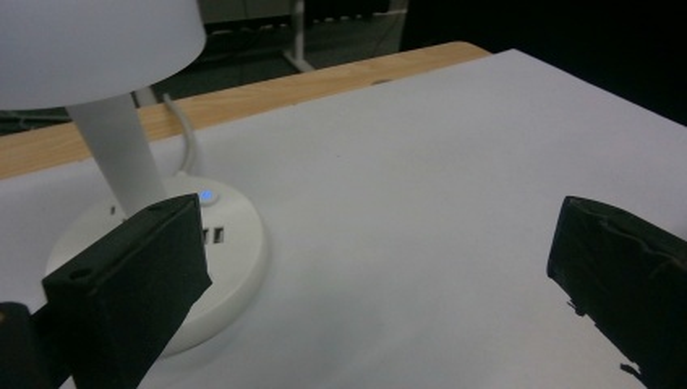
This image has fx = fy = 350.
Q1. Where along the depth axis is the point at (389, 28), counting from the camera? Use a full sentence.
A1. Along the camera's viewing axis, the point at (389, 28) is 202.2 centimetres out.

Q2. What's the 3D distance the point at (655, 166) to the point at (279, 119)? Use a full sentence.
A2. The segment joining the point at (655, 166) and the point at (279, 119) has a length of 38.6 centimetres.

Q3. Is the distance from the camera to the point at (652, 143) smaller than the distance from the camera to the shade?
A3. No

